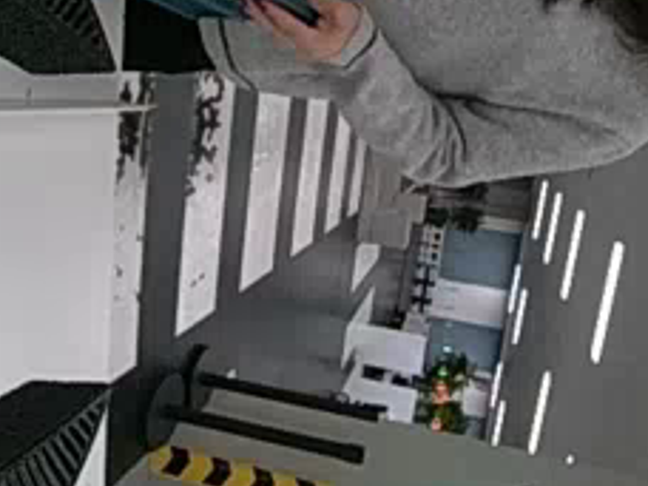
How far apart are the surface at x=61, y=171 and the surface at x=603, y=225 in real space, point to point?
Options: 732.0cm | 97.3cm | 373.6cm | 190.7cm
732.0cm
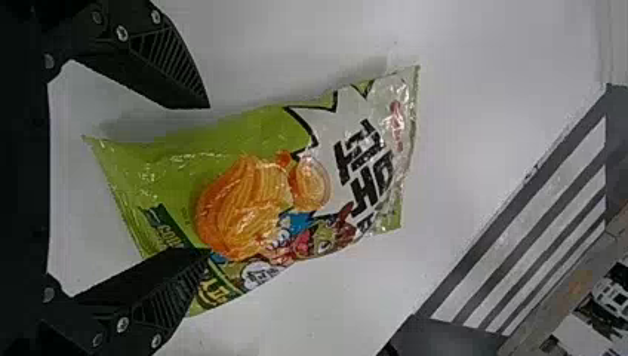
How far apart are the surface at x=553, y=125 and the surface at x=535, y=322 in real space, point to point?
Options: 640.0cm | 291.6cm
640.0cm
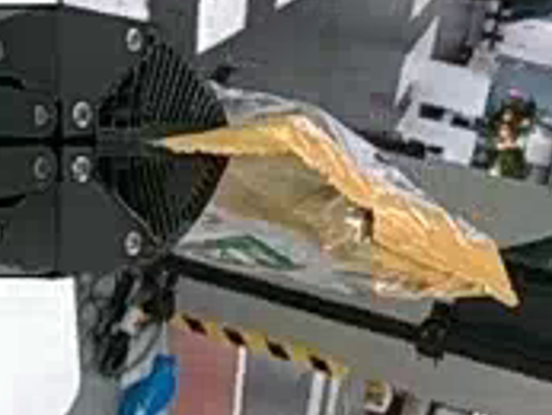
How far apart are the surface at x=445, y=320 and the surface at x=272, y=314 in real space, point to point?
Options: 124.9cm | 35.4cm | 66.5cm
124.9cm
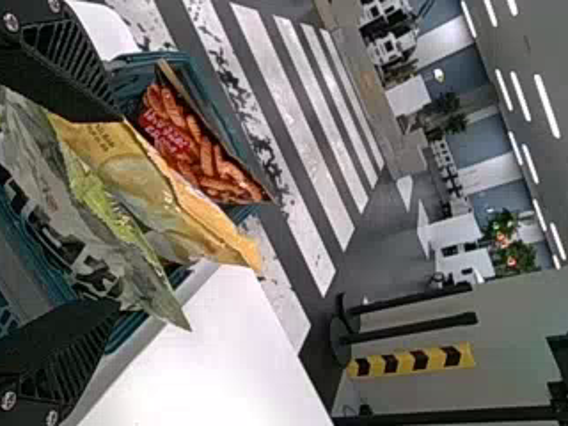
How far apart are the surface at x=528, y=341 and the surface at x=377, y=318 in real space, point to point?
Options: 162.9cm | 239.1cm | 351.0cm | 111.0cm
111.0cm
